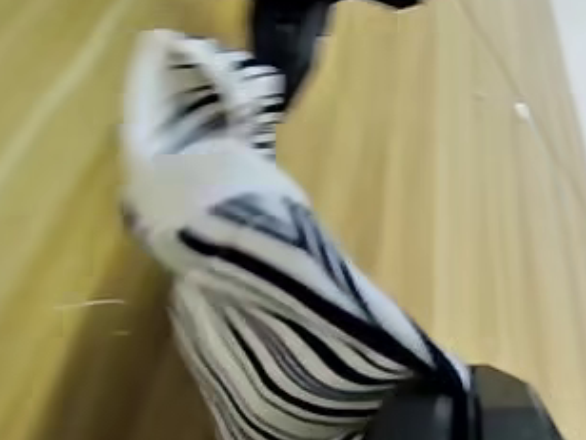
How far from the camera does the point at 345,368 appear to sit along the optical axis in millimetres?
97

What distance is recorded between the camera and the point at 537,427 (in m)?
0.07

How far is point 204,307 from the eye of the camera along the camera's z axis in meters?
0.15

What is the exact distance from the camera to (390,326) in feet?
0.30

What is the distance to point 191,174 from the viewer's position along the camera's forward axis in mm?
176
